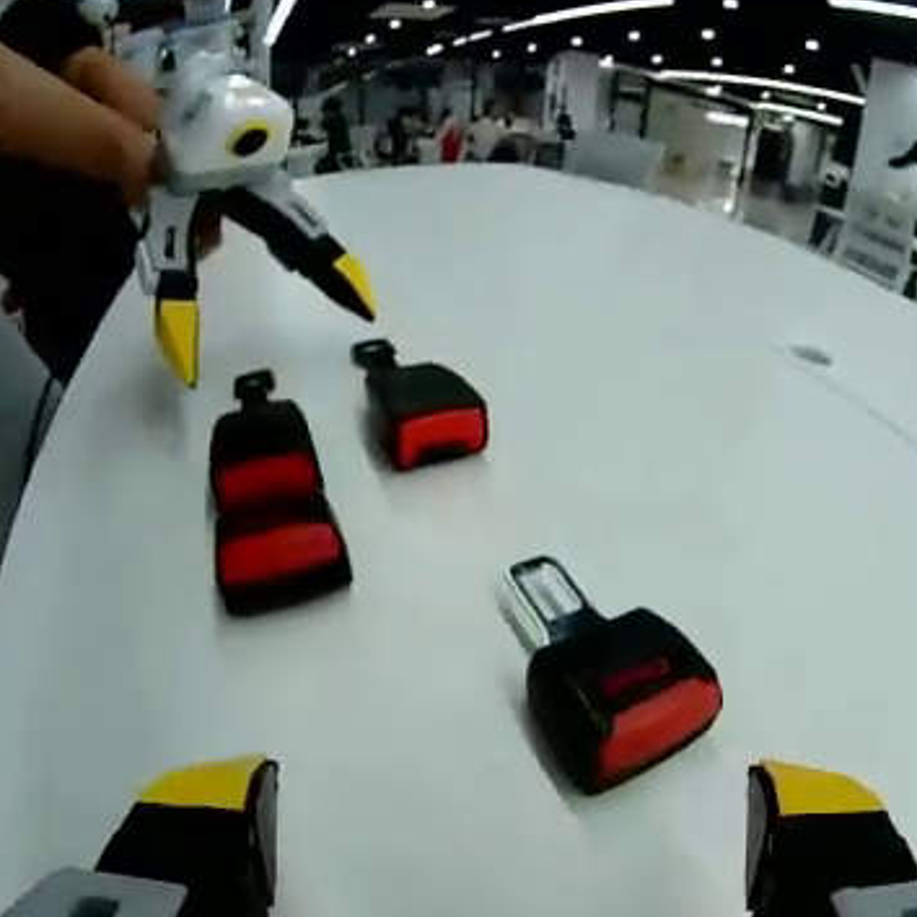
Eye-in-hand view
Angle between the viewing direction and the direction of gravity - 54°
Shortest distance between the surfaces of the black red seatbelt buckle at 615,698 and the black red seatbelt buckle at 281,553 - 5.8 centimeters
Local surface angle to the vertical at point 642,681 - 79°
